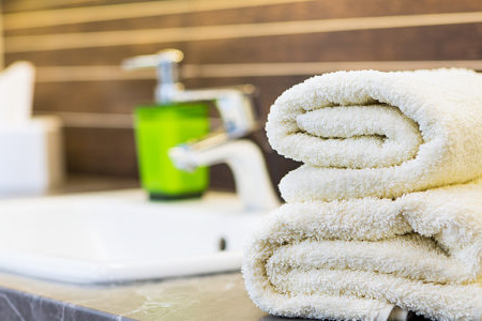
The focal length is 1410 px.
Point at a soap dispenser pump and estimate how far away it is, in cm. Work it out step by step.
Pixel: (167, 131)
Opposite edges: (159, 51), (174, 199)
Size in the image = √((174 − 159)² + (199 − 51)²) = 149 px
True size ≈ 16.6 cm
Distance from the camera = focal length × true size / size in the image = 1410 × 16.6 / 149 = 157.1 cm
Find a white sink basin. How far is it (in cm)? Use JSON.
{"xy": [75, 234], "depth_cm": 158.2}
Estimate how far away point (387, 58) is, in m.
1.455
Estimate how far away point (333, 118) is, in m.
1.028
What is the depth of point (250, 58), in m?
1.616
